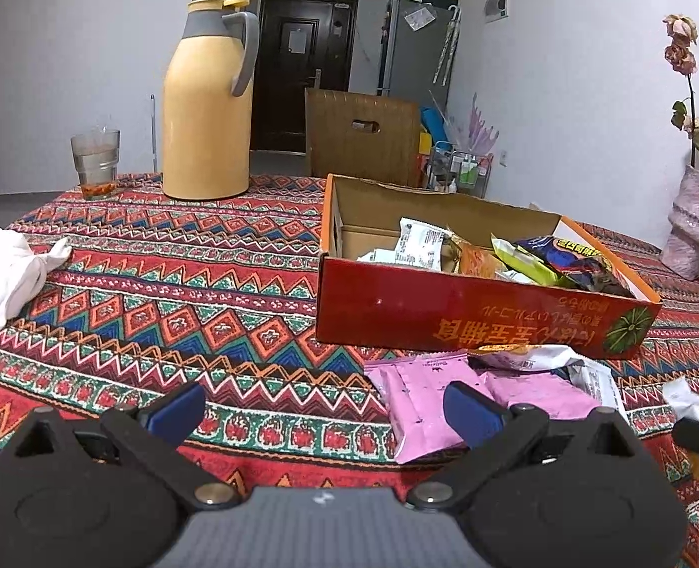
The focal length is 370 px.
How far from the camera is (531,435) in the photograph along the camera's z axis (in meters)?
0.08

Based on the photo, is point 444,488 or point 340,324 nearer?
point 444,488

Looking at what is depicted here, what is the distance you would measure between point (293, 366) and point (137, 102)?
2.82 metres

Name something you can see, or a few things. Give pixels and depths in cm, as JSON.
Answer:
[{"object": "pink foil snack packets", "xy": [421, 399], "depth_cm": 19.9}]

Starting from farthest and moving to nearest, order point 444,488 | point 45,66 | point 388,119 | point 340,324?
point 45,66, point 388,119, point 340,324, point 444,488

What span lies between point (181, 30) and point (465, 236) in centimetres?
261.4

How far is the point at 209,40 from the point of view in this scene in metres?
0.41

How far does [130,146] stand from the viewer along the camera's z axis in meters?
2.35

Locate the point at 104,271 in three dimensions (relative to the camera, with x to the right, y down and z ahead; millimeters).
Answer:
(-240, -14, 312)

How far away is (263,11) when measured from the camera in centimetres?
362.5

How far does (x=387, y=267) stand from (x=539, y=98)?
1708 mm

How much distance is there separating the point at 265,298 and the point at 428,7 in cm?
309.1

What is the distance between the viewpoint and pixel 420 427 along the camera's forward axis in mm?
179

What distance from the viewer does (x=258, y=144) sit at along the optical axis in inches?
176.77

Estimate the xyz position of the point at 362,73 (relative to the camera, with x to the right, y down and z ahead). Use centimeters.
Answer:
(19.3, -261.5, 412.2)

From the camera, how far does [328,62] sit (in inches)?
159.46

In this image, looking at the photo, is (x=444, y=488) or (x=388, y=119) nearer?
(x=444, y=488)

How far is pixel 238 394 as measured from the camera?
8.42 inches
